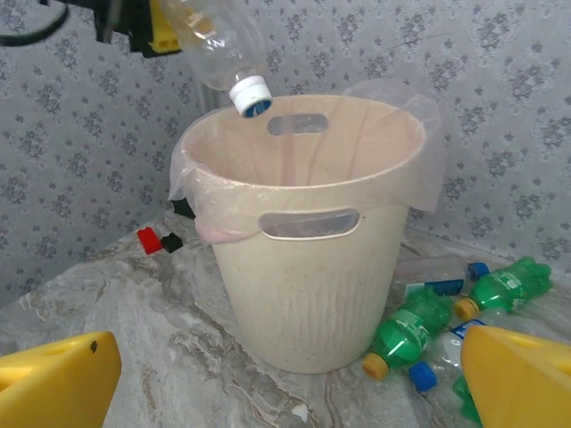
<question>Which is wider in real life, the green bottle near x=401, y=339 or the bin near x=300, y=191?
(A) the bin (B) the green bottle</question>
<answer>(A)</answer>
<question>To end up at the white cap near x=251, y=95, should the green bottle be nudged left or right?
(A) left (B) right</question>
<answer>(A)</answer>
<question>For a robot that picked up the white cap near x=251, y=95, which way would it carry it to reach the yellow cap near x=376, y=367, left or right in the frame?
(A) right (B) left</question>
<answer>(A)</answer>
